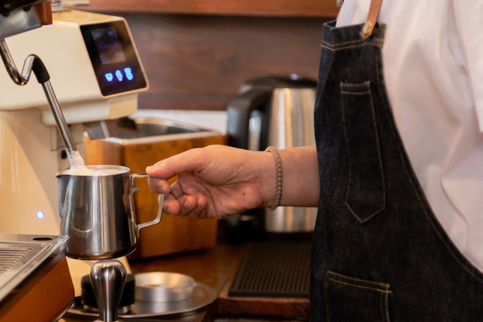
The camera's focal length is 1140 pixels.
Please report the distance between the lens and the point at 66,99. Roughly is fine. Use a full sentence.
The depth of the point at 66,99 is 1.33 meters.
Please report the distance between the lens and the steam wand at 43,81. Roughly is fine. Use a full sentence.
The depth of the steam wand at 43,81 is 1.16 meters.
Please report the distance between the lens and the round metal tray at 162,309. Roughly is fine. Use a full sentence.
The depth of the round metal tray at 162,309 is 1.37 meters.
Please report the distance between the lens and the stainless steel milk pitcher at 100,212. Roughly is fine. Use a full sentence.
The depth of the stainless steel milk pitcher at 100,212 is 1.14 meters.
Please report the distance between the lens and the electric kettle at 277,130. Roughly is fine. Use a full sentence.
The depth of the electric kettle at 277,130 is 1.80 meters.
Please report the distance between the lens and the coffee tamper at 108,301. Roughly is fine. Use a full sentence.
The depth of the coffee tamper at 108,301 is 1.21 meters.
